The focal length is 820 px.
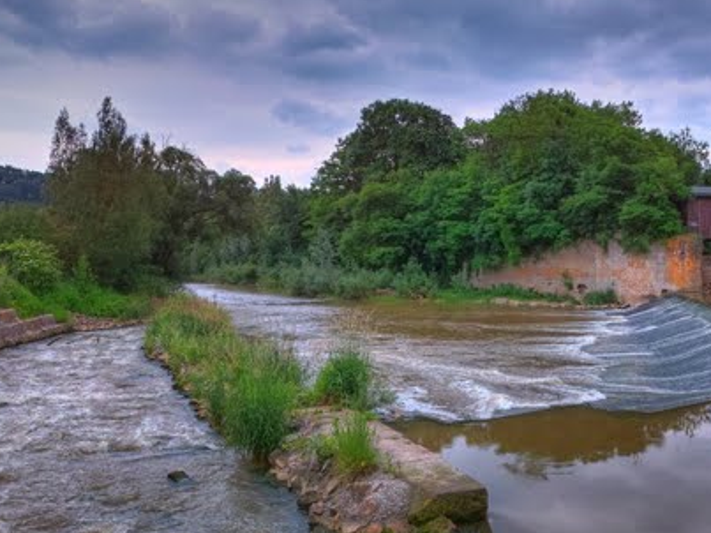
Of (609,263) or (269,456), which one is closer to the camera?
(269,456)

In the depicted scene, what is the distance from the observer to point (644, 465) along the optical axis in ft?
21.3

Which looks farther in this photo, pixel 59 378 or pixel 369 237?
pixel 369 237

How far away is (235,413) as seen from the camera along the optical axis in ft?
23.6

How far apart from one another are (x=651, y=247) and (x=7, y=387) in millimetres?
19442

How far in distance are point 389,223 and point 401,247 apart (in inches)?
43.7

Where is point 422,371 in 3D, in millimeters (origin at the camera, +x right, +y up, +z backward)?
(993, -1481, -11627)

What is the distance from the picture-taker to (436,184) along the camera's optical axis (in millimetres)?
31291

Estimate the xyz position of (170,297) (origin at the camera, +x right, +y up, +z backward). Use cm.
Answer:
(-445, -76, -2175)

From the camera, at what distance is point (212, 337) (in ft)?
43.0

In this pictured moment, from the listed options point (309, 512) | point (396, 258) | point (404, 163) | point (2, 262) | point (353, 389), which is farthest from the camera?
point (404, 163)

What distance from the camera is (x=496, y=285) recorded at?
94.1 feet

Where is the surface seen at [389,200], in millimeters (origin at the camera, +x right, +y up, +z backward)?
(1440, 2579, -32084)

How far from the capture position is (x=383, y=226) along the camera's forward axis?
103 ft

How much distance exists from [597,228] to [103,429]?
66.0 feet

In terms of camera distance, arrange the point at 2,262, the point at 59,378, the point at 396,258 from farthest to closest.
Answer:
the point at 396,258 → the point at 2,262 → the point at 59,378

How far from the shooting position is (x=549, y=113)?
97.2ft

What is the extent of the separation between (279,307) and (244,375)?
17278mm

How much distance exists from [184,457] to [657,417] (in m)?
4.58

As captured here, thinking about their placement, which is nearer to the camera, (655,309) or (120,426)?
(120,426)

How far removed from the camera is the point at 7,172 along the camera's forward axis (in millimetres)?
42351

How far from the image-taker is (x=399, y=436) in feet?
22.1

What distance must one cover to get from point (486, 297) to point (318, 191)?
17027 mm
